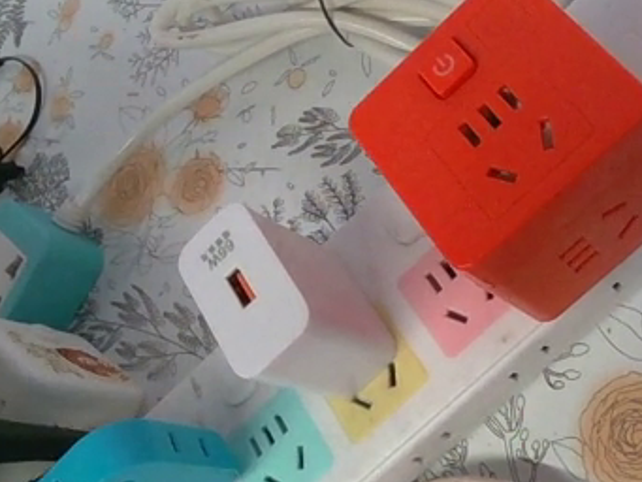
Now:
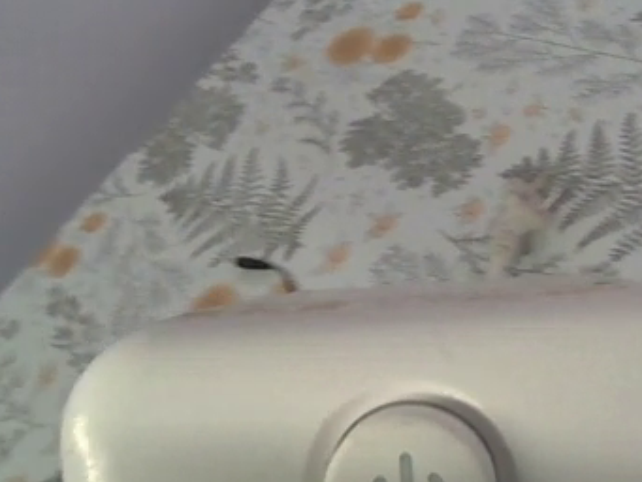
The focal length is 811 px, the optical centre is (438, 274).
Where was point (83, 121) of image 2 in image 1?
out of view
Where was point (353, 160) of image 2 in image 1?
out of view
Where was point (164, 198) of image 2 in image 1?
out of view
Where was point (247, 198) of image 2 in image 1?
out of view
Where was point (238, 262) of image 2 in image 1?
out of view
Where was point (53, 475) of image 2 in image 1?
out of view
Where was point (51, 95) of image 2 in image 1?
out of view
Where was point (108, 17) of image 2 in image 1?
out of view
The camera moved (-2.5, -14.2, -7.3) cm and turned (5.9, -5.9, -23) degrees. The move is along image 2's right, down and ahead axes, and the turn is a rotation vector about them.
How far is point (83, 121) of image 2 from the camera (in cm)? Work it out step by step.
Match in image 1: out of view, so can't triangulate
Depth by eye ~ 70.1 cm
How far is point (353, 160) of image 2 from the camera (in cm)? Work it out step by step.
Match in image 1: out of view, so can't triangulate
Depth by eye ~ 57.4 cm
